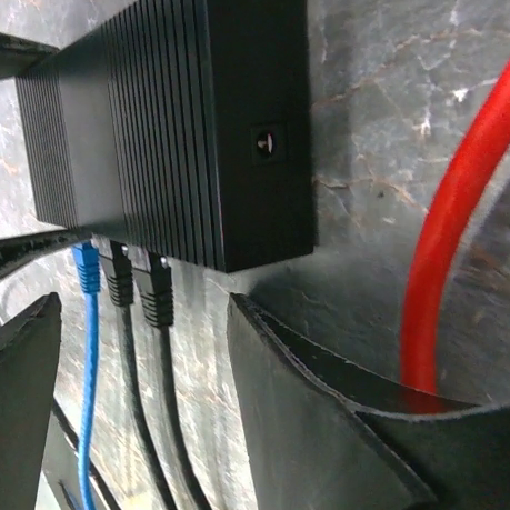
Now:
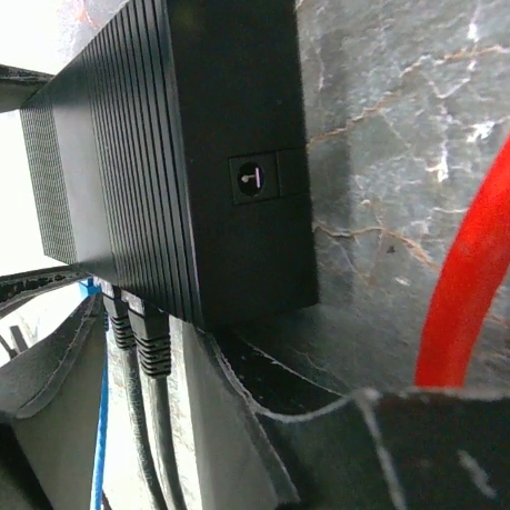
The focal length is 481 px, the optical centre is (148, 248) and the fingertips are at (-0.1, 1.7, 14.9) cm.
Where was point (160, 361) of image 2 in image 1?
[164, 313]
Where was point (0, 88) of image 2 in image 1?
[2, 56]
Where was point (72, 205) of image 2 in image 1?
[77, 170]
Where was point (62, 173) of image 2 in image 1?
[66, 141]
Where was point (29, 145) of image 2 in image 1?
[25, 113]
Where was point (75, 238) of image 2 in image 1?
[77, 202]
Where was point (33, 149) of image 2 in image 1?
[31, 117]
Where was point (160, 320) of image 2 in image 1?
[164, 276]
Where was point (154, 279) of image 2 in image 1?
[172, 234]
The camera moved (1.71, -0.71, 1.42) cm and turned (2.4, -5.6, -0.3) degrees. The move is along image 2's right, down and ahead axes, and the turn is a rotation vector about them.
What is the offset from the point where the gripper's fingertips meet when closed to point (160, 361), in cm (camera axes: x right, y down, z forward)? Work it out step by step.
Same point in image 1: (164, 313)
Lens distortion: small
With the camera's turn undone = (164, 313) rotated by (-2.4, 5.6, 0.3) degrees = (211, 334)
Parallax in x = 211 − 160 = 51 px
Pixels from centre = 211 − 148 = 63 px
Depth = (focal length × move right − pixels from centre × move ahead) ÷ parallax = (481 × 1.71 − 63 × 1.42) ÷ 51 = (822.51 − 89.46) ÷ 51 = 733.05 ÷ 51 = 14.4 cm
Right of the camera = (x − centre x) × depth ÷ focal length = (160 − 148) × 14.4 ÷ 481 = 0.4 cm
Down from the camera = (y − centre y) × depth ÷ focal length = (361 − 248) × 14.4 ÷ 481 = 3.4 cm
Offset = (right, down, depth) − fingertips = (0.4, 3.4, 14.4) − (-0.1, 1.7, 14.9) = (0.5, 1.7, -0.5) cm
Between the fingers? yes
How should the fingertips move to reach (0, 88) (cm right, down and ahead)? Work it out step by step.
Same point in image 1: (2, 56)
Lens distortion: small
With the camera's turn undone = (2, 56) rotated by (-2.4, 5.6, 0.3) degrees = (55, 83)
Parallax in x = 55 − 0 = 55 px
Pixels from centre = 55 − 148 = -93 px
Depth = (focal length × move right − pixels from centre × move ahead) ÷ parallax = (481 × 1.71 − (-93) × 1.42) ÷ 55 = (822.51 − (-132.06)) ÷ 55 = 954.57 ÷ 55 = 17.4 cm
Right of the camera = (x − centre x) × depth ÷ focal length = (0 − 148) × 17.4 ÷ 481 = -5.4 cm
Down from the camera = (y − centre y) × depth ÷ focal length = (88 − 248) × 17.4 ÷ 481 = -5.8 cm
Offset = (right, down, depth) − fingertips = (-5.4, -5.8, 17.4) − (-0.1, 1.7, 14.9) = (-5.3, -7.5, 2.5) cm
Between the fingers? no
